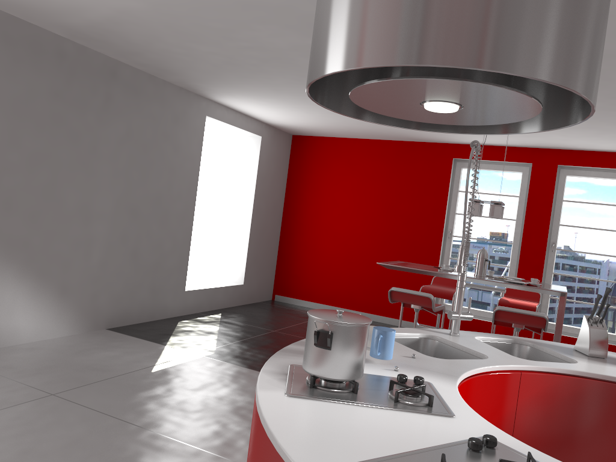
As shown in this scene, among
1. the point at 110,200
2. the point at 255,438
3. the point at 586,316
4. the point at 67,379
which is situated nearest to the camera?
the point at 255,438

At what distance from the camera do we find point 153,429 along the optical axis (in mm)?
3149

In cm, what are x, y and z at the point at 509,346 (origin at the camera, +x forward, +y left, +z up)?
(266, -100, -58)

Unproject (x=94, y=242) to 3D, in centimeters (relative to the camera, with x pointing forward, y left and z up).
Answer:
(504, 202, -11)

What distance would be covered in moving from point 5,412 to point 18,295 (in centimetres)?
151

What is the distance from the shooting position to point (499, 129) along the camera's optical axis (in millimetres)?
1486

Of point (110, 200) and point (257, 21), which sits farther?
point (110, 200)

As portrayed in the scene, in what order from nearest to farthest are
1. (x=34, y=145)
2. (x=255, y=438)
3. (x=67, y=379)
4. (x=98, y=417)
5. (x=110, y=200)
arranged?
1. (x=255, y=438)
2. (x=98, y=417)
3. (x=67, y=379)
4. (x=34, y=145)
5. (x=110, y=200)

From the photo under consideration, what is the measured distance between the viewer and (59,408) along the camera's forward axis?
327 centimetres

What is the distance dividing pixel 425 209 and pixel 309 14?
14.8 feet

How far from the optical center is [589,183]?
21.8 ft

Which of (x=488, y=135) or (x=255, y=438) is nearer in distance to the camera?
(x=255, y=438)

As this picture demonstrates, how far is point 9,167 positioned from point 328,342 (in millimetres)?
3729

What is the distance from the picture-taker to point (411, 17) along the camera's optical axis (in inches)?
38.0

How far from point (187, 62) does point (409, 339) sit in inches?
136

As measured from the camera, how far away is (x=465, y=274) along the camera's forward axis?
2.54m

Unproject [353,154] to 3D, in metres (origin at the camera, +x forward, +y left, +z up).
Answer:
(7.87, -0.67, 1.12)

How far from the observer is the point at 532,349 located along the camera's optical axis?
2614 mm

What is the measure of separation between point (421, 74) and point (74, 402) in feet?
10.4

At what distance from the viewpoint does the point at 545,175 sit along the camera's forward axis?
675 cm

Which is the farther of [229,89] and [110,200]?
[229,89]

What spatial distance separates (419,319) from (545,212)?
2156 millimetres

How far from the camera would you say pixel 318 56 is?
1.14 metres
